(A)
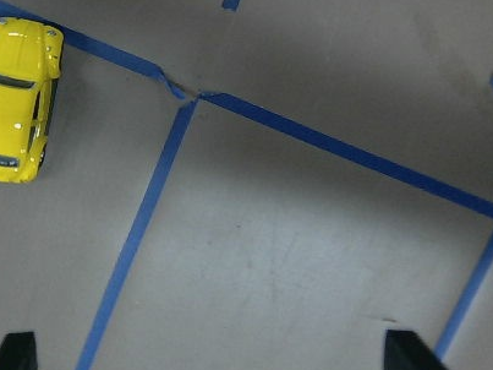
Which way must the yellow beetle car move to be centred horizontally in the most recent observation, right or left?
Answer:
right
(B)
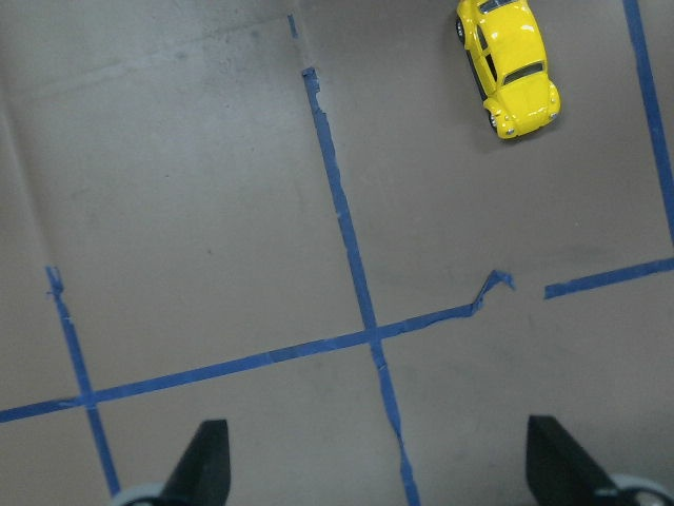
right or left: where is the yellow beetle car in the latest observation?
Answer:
right
